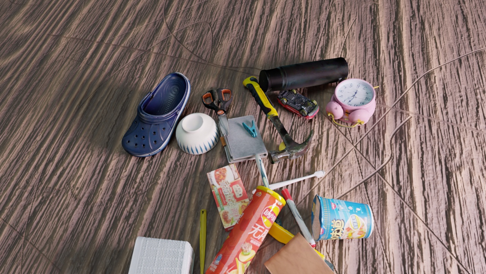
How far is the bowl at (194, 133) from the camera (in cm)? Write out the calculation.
Edge pixels: (175, 134), (219, 134)
Real size across the line of sight ≈ 11.5 cm
Size in pixels = 219 - 175 = 44 px
Focal length ≈ 350 px
Distance = focal length * real size / size in pixels = 350 * 11.5 / 44 = 91.5 cm
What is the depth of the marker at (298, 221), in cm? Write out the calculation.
Edge pixels: (283, 189), (314, 248)
Real size across the line of sight ≈ 14.8 cm
Size in pixels = sqrt((314 - 283)^2 + (248 - 189)^2) = 67 px
Distance = focal length * real size / size in pixels = 350 * 14.8 / 67 = 77.3 cm
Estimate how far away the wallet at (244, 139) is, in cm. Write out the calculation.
Edge pixels: (237, 117), (248, 160)
Real size across the line of sight ≈ 11.5 cm
Size in pixels = sqrt((248 - 237)^2 + (160 - 117)^2) = 44 px
Distance = focal length * real size / size in pixels = 350 * 11.5 / 44 = 91.5 cm
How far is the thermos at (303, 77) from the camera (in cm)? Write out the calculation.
Edge pixels: (258, 82), (348, 68)
Real size across the line of sight ≈ 24.9 cm
Size in pixels = sqrt((348 - 258)^2 + (82 - 68)^2) = 91 px
Distance = focal length * real size / size in pixels = 350 * 24.9 / 91 = 95.8 cm
